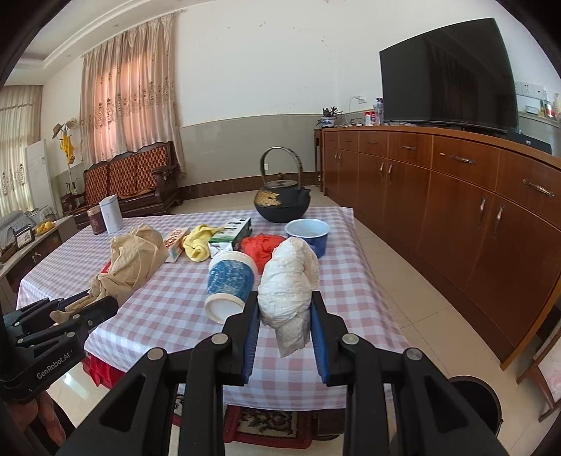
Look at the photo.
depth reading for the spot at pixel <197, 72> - 193.6 cm
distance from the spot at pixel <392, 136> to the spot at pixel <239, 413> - 142.2 cm
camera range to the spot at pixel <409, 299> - 85.1 cm
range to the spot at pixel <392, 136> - 102.9 cm
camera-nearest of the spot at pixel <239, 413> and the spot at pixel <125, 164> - the spot at pixel <239, 413>
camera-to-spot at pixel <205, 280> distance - 35.0 cm
